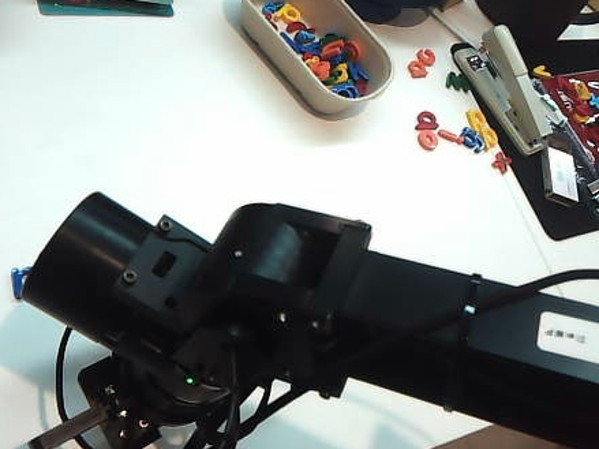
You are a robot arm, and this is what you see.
Report the depth value at the point at (48, 75). In mm, please. A rough figure will do. Digits only.
555
If you stretched a string from the point at (47, 183) straight to the point at (493, 355), how long would it be (mm)? A rough figure will do. Digits only.
411
Is the point at (493, 355) less than 400 millimeters away from where the picture was taken? Return a boolean.
true
how far apart the point at (48, 75) and the point at (72, 369)
In mm, please. A rough figure will do. Digits only.
265
How distant is the point at (531, 184) from the point at (55, 208) (mm)? A rough figure will do. Digits only.
529
